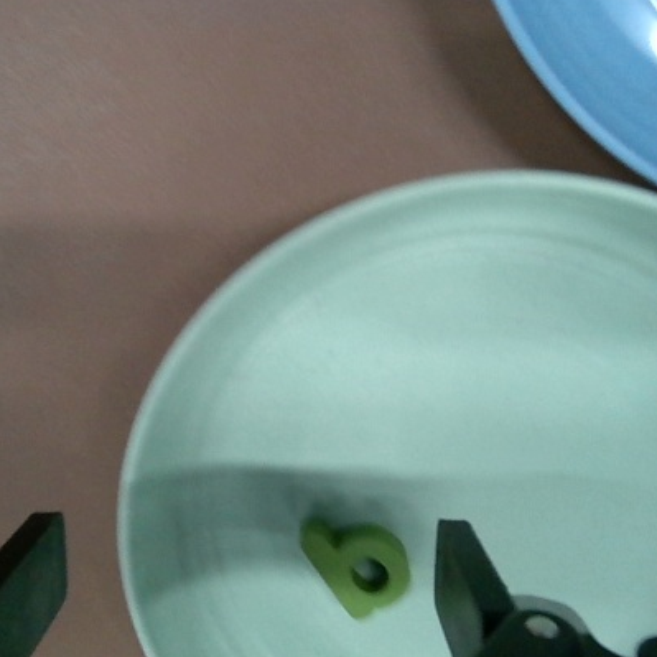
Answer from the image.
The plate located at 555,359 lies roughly 10 cm from the fingertips.
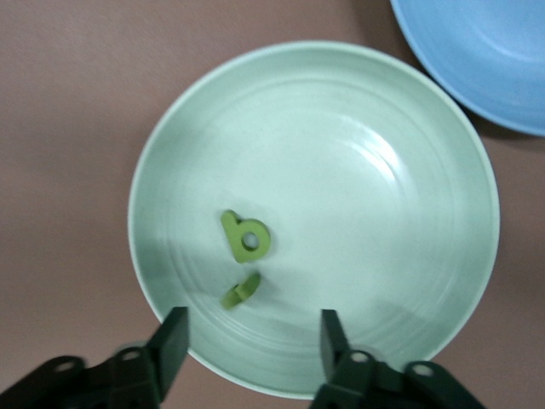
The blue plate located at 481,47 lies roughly 19 cm from the fingertips.
